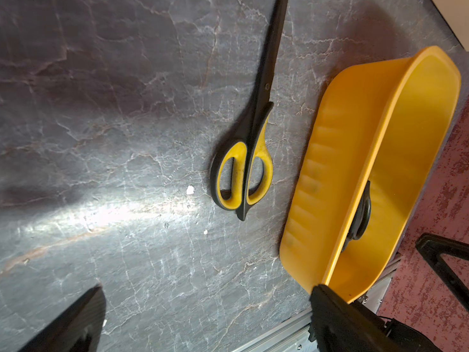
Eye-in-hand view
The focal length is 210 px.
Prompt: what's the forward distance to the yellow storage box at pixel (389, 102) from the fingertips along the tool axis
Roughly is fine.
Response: 10 centimetres along the approach axis.

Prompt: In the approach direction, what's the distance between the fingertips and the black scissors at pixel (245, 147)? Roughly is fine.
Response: 10 centimetres ahead.

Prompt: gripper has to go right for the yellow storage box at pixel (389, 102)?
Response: yes

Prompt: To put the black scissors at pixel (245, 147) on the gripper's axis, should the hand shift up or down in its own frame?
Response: Move the gripper up.

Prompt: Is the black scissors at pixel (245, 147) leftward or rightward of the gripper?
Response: The answer is right.

